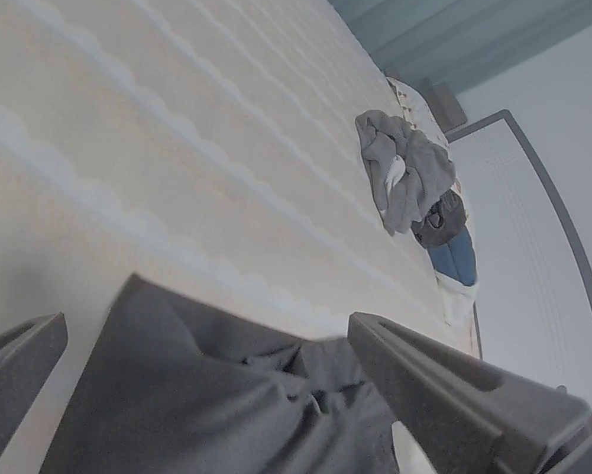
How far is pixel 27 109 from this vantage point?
9.5 cm

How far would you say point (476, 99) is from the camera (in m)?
1.500

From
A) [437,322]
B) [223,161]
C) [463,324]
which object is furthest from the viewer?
[463,324]

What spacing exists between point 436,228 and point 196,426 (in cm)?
61.7

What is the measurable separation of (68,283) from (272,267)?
140 millimetres

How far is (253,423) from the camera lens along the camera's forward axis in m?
0.141

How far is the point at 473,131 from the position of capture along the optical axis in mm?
1399

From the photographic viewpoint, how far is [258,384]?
0.155 m

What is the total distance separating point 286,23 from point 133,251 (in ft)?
1.496

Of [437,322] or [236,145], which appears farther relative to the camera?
[437,322]

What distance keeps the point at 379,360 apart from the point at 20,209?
13.9cm

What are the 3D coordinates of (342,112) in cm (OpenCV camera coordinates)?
(8.1, -19.6, 48.1)

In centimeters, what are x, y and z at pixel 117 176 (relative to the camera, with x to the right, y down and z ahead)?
(-8.8, -2.8, 13.3)

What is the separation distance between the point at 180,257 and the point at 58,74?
11.9cm

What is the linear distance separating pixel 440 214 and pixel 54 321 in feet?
2.186

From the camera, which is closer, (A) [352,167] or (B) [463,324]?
(A) [352,167]

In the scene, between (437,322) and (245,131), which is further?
(437,322)

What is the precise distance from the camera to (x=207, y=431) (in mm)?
129

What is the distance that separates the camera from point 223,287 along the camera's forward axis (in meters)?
0.179

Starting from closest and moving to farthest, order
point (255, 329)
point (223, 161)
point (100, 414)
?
point (100, 414) → point (255, 329) → point (223, 161)

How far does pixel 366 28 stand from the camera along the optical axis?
4.312 feet

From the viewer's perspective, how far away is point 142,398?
0.110 meters

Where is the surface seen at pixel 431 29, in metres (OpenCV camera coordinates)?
(0.737, -0.961, 1.305)
